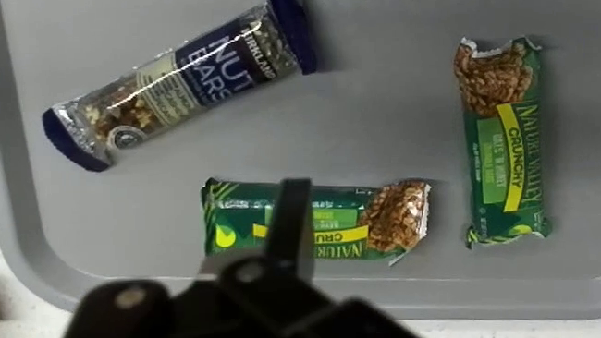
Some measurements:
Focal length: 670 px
How far apart, point to point, are the green bar seen at (353, 217) and the point at (117, 211), in inches?

5.7 in

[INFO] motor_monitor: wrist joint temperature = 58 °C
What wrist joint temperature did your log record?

The log recorded a wrist joint temperature of 58 °C.

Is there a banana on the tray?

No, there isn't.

please estimate depth for the point at (539, 231)
[inches]

15.8 in

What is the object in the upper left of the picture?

It is a Kirkland nut bar in a clear and dark blue wrapper.

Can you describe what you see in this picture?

Three wrapped snack bars lie on a grey tray, with a blurry black gripper reaching in from the bottom edge.

